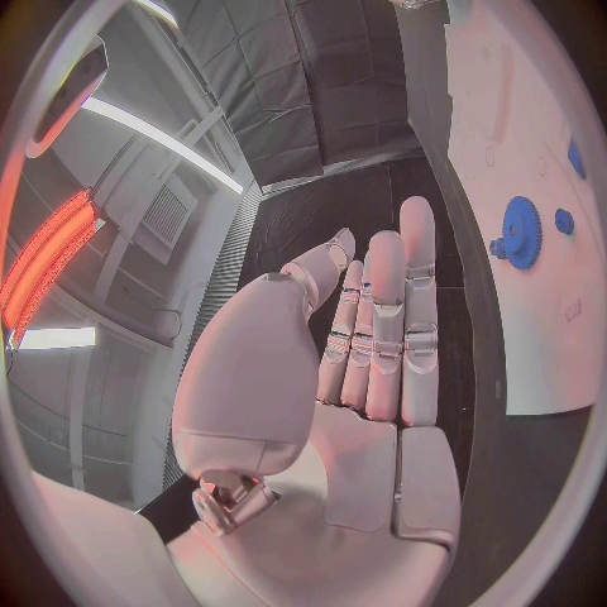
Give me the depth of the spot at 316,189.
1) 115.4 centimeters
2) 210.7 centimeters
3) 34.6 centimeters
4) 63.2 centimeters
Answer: 1)
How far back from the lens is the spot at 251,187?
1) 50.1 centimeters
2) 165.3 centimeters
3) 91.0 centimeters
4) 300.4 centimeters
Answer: 2)
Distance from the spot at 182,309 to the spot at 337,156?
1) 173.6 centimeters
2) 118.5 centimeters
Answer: 1)
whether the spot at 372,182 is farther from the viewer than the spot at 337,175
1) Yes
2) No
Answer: 2)
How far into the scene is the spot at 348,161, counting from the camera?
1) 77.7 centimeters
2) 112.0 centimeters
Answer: 2)
